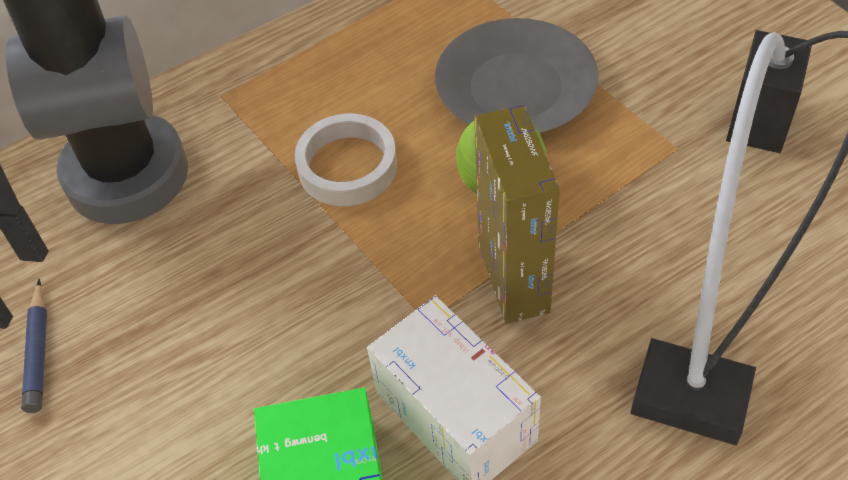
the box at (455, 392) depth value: 76 cm
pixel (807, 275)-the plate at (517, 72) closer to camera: pixel (807, 275)
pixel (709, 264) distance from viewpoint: 79 cm
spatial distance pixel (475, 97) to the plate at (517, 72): 5 cm
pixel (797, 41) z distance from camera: 94 cm
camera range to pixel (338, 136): 101 cm
